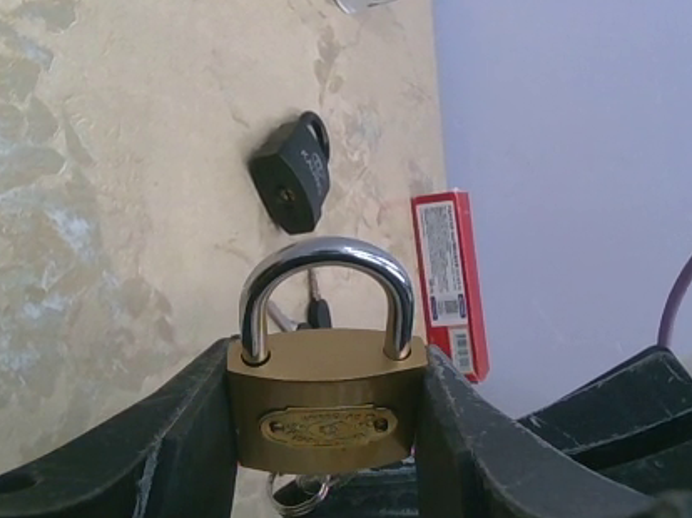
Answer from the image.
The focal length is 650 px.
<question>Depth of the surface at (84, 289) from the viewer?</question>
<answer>270 millimetres</answer>
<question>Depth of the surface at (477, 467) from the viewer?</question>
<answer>79 millimetres</answer>
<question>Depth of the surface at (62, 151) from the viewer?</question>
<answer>267 millimetres</answer>
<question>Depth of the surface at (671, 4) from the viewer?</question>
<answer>699 millimetres</answer>
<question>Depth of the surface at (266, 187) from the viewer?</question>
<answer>391 millimetres</answer>
